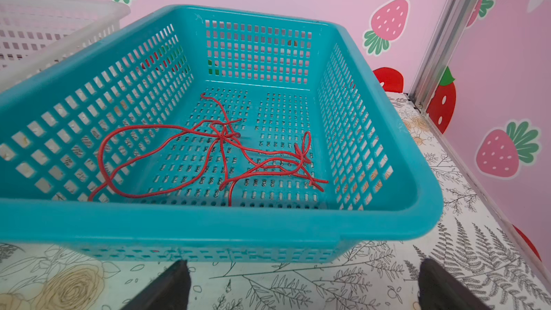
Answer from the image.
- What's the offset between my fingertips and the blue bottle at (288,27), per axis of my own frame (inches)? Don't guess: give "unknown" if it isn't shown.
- unknown
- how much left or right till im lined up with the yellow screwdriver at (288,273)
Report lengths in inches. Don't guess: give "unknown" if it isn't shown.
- unknown
